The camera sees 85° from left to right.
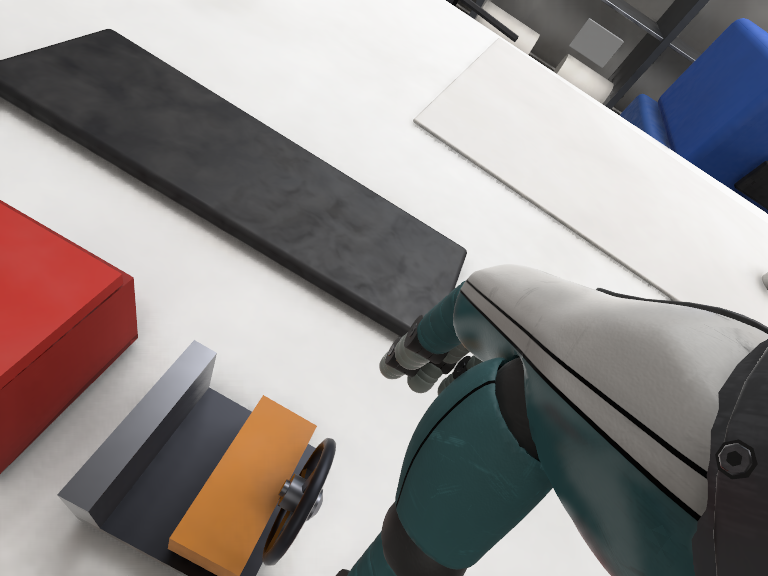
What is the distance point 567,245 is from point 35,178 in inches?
28.58

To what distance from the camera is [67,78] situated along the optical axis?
18.15 inches

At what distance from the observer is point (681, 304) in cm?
7.7

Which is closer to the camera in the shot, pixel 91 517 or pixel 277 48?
pixel 91 517

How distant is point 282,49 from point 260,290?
502 mm

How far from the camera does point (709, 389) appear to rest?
0.054 metres

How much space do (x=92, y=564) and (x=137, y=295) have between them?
205mm

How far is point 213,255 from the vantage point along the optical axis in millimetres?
433

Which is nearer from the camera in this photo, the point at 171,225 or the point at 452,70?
the point at 171,225

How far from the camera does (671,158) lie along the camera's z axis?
1222mm

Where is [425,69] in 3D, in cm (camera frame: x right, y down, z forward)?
(8.9, -47.1, 90.9)

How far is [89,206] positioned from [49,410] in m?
0.214

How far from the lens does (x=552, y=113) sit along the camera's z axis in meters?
1.041

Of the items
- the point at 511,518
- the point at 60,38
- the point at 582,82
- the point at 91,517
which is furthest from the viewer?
the point at 582,82

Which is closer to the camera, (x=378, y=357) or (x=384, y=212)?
(x=378, y=357)

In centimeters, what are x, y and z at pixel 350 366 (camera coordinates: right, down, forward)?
(-3.4, 7.9, 42.4)

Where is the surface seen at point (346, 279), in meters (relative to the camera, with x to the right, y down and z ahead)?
(-0.041, -0.009, 0.457)

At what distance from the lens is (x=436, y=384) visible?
1.486ft

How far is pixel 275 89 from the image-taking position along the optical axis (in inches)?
25.37

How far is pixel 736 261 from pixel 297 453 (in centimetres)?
112.0

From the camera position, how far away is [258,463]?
10.67 inches

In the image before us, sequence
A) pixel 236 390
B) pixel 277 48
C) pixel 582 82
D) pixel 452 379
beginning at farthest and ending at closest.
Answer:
1. pixel 582 82
2. pixel 277 48
3. pixel 236 390
4. pixel 452 379

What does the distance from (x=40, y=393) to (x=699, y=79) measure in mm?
2394
